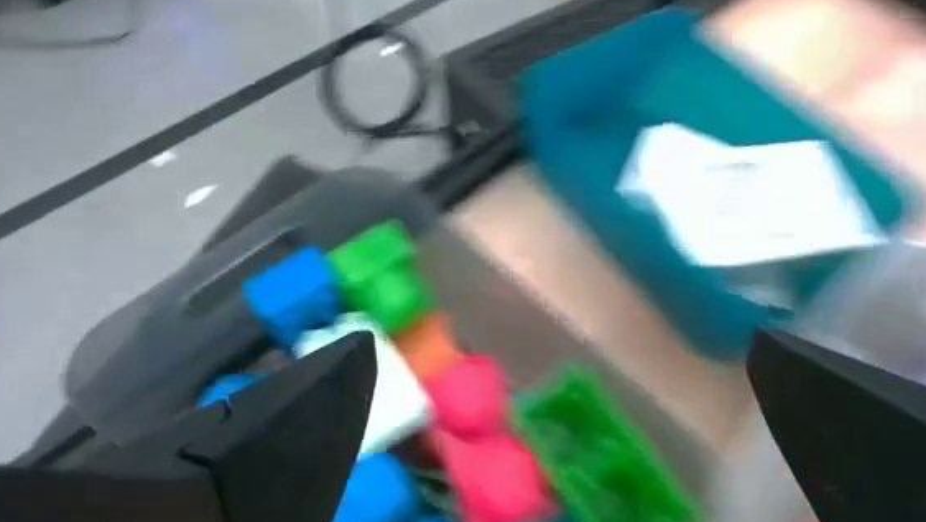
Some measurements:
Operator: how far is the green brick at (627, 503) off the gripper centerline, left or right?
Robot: My estimate is 0.028 meters to the right.
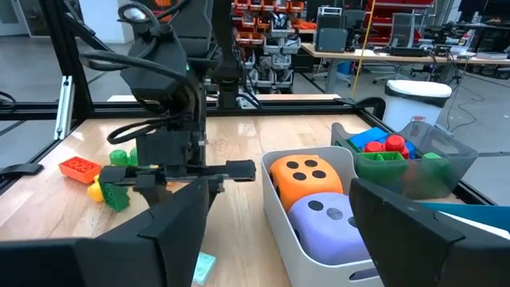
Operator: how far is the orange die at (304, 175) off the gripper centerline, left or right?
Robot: My estimate is 0.048 meters to the right.
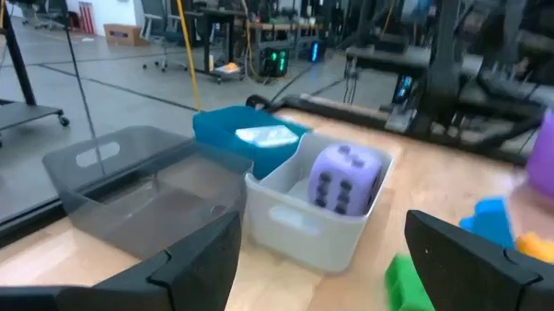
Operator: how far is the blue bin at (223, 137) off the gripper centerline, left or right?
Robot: My estimate is 0.124 meters to the left.
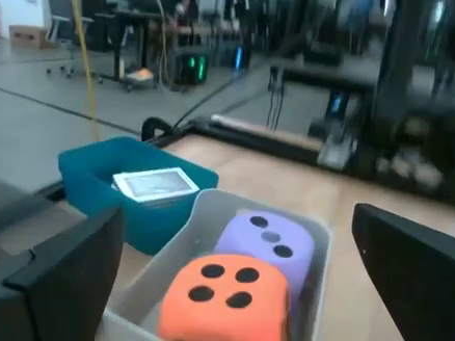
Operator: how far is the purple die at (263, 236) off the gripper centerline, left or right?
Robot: My estimate is 0.041 meters to the right.
